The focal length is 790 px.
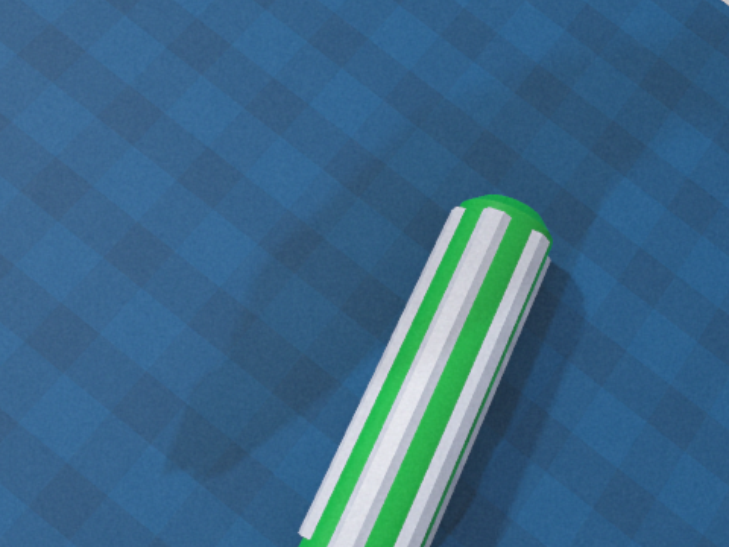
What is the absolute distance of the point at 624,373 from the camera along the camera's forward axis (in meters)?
0.158

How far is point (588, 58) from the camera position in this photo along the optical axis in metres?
0.175

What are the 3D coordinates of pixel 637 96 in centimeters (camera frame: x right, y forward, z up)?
(6.1, 17.4, 3.9)

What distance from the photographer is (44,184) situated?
153 millimetres

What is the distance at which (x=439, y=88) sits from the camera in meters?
0.169

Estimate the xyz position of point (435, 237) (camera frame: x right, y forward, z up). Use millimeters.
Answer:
(14, 160, 7)

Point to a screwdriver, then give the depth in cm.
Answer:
(419, 417), 13.1 cm

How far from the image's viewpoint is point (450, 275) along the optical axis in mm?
140

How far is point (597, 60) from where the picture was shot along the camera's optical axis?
0.575 feet

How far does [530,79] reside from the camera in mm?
172

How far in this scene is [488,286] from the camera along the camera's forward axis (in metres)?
0.138

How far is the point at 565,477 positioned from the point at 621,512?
0.013m
